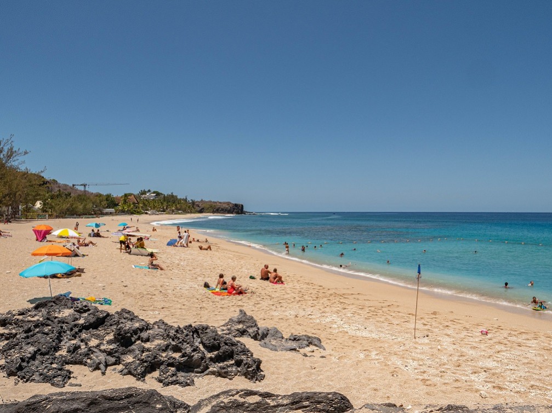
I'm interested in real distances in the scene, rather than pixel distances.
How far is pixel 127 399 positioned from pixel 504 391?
20.7 ft

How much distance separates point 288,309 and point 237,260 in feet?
33.9

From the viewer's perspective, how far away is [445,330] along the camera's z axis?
9.41 m

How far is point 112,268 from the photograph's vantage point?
1459 cm

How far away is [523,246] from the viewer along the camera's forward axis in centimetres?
3819

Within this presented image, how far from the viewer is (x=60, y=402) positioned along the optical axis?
4.12 m

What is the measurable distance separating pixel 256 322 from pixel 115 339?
3.47 metres

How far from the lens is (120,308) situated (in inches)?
358

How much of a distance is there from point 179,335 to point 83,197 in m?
75.9

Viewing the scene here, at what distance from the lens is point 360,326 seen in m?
9.34

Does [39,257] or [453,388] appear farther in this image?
[39,257]

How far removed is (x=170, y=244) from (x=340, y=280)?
46.3ft

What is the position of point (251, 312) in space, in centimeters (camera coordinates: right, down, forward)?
(-75, 327, 1005)

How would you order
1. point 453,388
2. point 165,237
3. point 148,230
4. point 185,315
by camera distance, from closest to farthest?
point 453,388, point 185,315, point 165,237, point 148,230

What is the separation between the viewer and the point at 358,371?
633 cm

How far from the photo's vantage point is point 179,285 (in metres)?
12.8

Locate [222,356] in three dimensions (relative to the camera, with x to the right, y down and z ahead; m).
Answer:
(-0.97, 2.72, 5.88)

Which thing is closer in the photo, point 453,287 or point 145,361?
point 145,361

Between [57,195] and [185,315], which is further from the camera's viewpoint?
[57,195]

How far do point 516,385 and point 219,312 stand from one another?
7.11m

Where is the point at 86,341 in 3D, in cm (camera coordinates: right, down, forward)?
(-371, 264, 637)

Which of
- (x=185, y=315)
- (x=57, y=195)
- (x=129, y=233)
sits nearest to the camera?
(x=185, y=315)

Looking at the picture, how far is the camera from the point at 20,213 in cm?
5075
